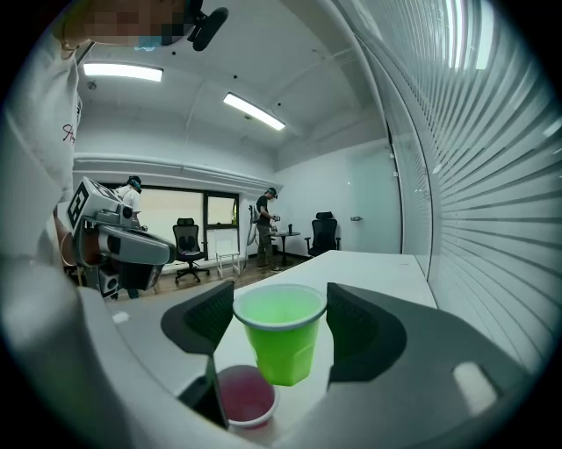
Let me know the depth of pixel (226,136).
(a) 6.96 m
(b) 3.08 m
(c) 4.63 m
(d) 2.05 m
Answer:
(b)
Which one is closer to the lens, the green cup at (279,338) or pixel (183,205), in this image?
(a) the green cup at (279,338)
(b) pixel (183,205)
Answer:
(a)
So how far away from us is the person at (262,229) in this picture?
(a) 2.83 m
(b) 4.63 m
Answer:
(a)
If I'm looking through this camera, how far away is pixel (204,115)?
(a) 2.33 m
(b) 3.52 m
Answer:
(a)
Measure the straight-line distance from pixel (204,115) to pixel (180,277).
(a) 3.56 m
(b) 15.81 m
(c) 1.69 m
(d) 7.51 m
Answer:
(a)
